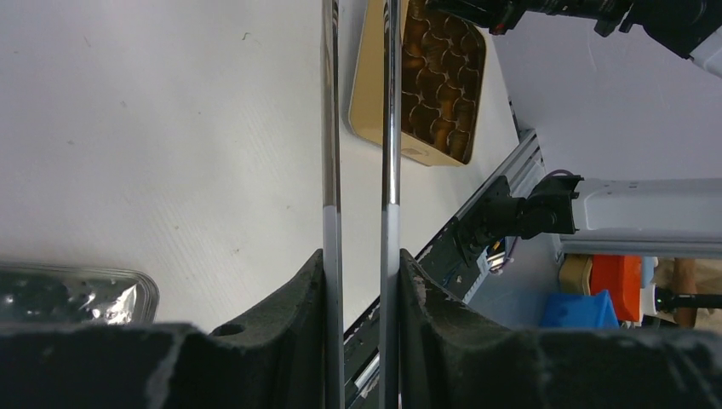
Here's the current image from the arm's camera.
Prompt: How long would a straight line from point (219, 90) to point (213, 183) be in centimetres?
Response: 7.9 centimeters

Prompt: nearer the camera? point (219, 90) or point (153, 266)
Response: point (153, 266)

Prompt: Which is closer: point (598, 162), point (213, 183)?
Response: point (213, 183)

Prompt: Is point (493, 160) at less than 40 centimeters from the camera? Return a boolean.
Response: false

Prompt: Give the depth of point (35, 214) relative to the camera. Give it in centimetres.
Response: 22.4 centimeters

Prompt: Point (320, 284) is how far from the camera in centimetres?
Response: 10.4 centimeters

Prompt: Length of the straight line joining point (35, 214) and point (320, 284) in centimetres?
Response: 22.6 centimeters

